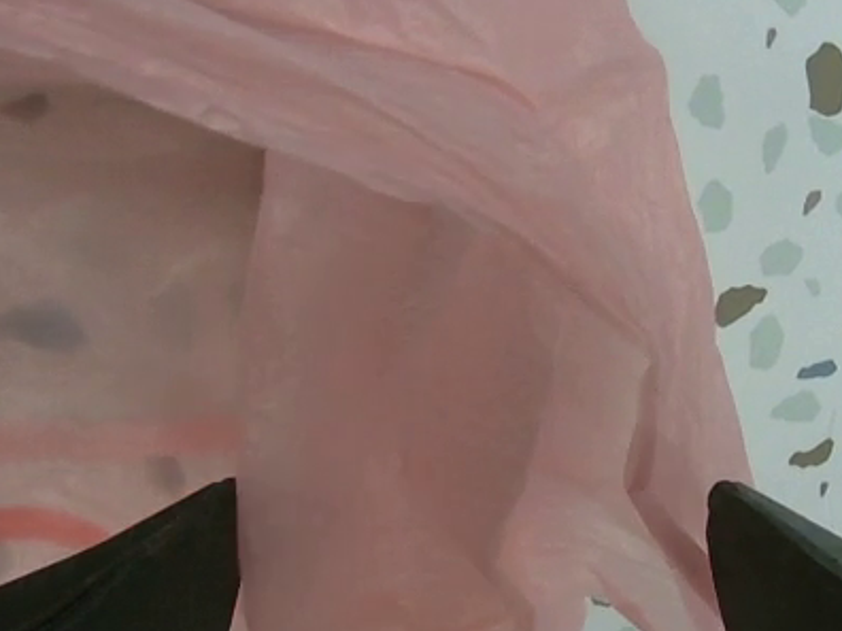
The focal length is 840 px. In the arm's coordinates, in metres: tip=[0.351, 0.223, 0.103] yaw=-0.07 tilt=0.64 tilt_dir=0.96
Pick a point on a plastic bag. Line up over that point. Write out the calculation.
Plastic bag: at (453, 377)
Where the gripper would land: (474, 502)
Offset right in the picture ≈ -0.004 m
Offset up in the picture ≈ 0.024 m
Picture right, in the arm's axes = (cos(yaw), sin(yaw)) = (cos(-0.07), sin(-0.07)) = (0.998, -0.070)
Picture up, in the arm's axes = (-sin(yaw), cos(yaw)) = (0.070, 0.998)
Move = offset right * picture right + offset up * picture up = -0.004 * (0.998, -0.070) + 0.024 * (0.070, 0.998) = (-0.002, 0.024) m
New position = tip + move = (0.351, 0.223) + (-0.002, 0.024) = (0.349, 0.247) m
Distance to move = sqrt((-0.002)^2 + 0.024^2) = 0.024 m
Lined up before moving (within 0.02 m)? 0.024 >= 0.02, so no
